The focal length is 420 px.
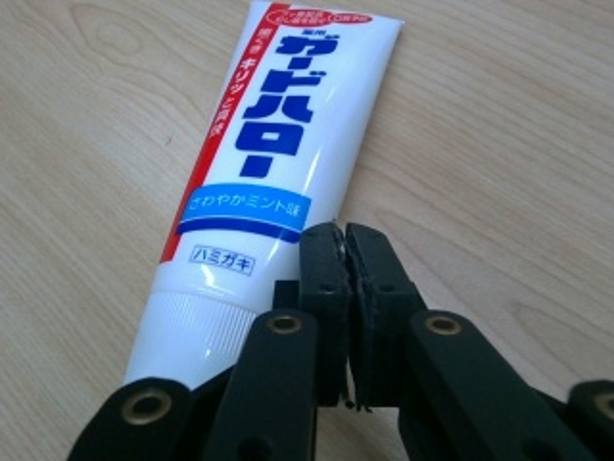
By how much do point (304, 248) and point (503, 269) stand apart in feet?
0.228

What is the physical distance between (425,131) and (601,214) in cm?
6.3

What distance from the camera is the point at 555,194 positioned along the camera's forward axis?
0.452 feet

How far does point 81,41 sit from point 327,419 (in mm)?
180

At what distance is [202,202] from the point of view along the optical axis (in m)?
0.107

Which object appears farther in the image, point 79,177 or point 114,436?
point 79,177

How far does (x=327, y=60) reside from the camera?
13.9 centimetres

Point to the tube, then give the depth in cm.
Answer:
[263,164], 11.3 cm

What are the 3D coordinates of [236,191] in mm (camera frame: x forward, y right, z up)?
(108, -18, 10)

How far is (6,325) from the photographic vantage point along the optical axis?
0.438ft

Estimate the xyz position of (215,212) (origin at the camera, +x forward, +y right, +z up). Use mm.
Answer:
(105, -23, 5)

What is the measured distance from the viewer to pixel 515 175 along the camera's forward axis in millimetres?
141

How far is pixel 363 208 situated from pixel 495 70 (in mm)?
77

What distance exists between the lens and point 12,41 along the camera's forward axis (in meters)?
0.181

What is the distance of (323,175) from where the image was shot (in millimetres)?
117

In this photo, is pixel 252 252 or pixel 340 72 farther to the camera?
pixel 340 72

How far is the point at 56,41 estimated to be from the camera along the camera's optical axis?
17.9 cm

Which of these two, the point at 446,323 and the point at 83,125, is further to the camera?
the point at 83,125
